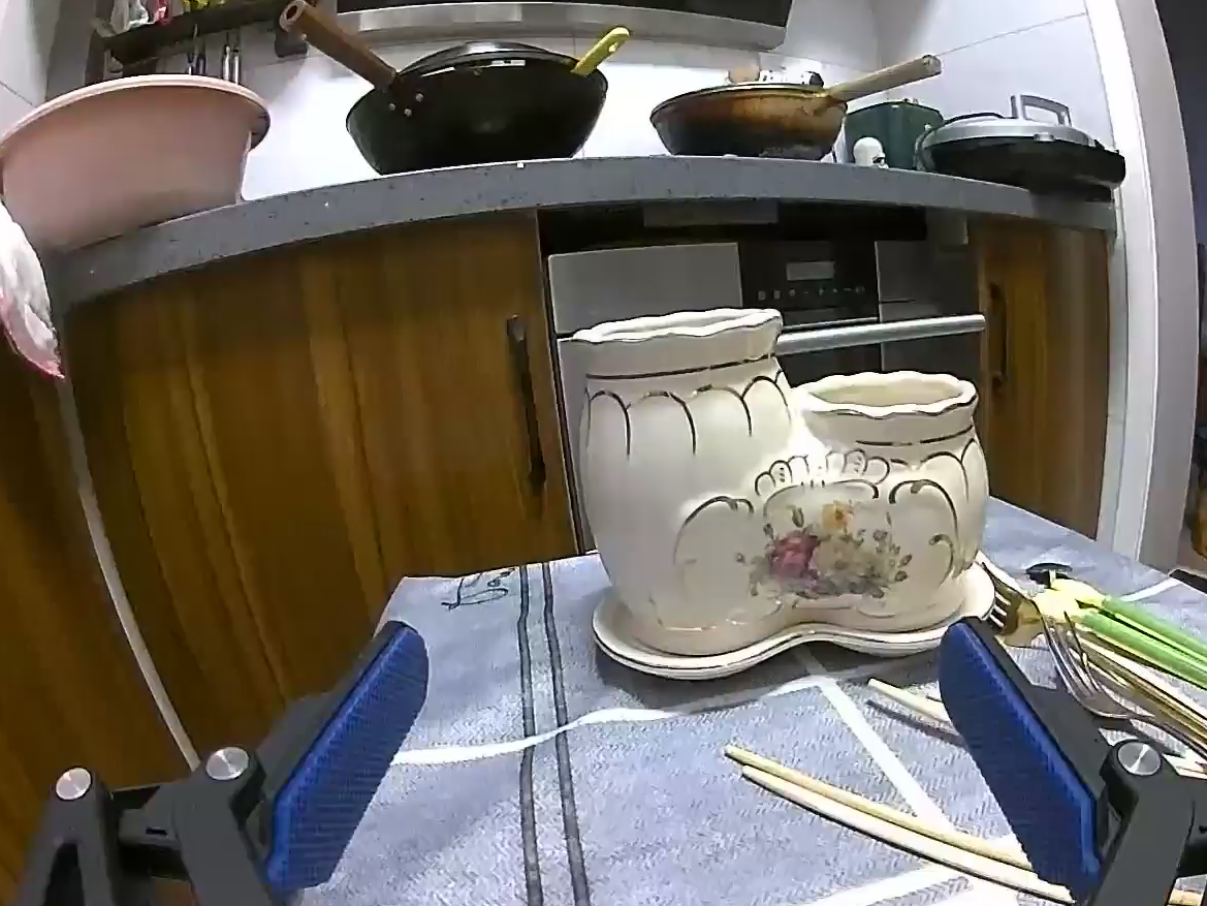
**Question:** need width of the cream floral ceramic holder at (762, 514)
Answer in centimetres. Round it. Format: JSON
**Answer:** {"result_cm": 16}

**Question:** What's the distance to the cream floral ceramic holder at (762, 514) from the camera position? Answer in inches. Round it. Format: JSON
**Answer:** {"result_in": 9}

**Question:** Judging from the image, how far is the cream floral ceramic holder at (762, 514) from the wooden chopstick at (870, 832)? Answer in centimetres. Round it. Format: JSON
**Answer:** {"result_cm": 12}

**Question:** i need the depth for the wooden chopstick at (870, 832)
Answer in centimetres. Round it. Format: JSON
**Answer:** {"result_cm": 17}

